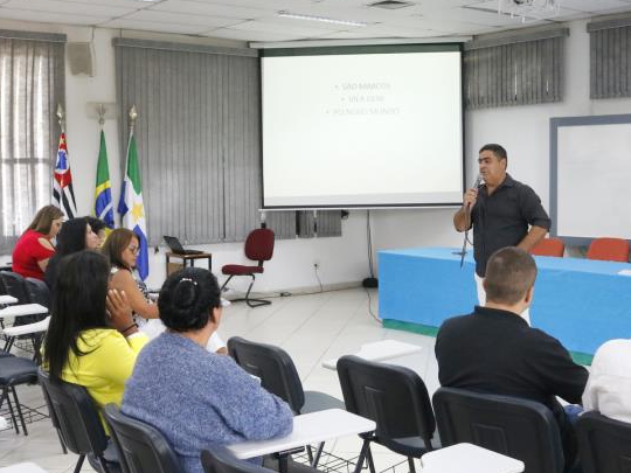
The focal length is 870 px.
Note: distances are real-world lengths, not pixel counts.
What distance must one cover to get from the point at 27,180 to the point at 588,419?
7890mm

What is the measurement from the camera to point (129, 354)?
3.25m

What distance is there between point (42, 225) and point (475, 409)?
489 centimetres

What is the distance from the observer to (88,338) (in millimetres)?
3280

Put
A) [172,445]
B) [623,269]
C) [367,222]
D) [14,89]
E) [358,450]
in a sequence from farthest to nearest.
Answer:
1. [367,222]
2. [14,89]
3. [623,269]
4. [358,450]
5. [172,445]

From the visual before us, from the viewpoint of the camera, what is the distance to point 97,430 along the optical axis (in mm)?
3116

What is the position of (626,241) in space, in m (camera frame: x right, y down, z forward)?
(3.01, 0.05, 8.22)

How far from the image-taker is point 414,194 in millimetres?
10202

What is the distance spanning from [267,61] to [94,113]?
2.15 meters

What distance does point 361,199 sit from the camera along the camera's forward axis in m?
10.4

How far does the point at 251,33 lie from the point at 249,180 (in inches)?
70.5

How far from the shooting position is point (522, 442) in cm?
265

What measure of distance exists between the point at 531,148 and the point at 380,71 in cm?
197

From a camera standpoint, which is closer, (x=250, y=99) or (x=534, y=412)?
(x=534, y=412)

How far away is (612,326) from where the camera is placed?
6190mm

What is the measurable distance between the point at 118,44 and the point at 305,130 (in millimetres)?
2303

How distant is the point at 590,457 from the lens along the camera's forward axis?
249 cm

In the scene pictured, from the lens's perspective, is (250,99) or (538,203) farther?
(250,99)

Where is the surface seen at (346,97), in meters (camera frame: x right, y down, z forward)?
(0.37, -1.64, 10.21)

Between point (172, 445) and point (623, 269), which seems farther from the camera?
point (623, 269)

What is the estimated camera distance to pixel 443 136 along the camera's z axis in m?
10.0

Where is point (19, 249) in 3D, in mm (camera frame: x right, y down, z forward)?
(-2253, 97, 6775)

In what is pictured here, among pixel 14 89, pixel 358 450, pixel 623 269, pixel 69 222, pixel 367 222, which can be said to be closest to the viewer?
pixel 358 450
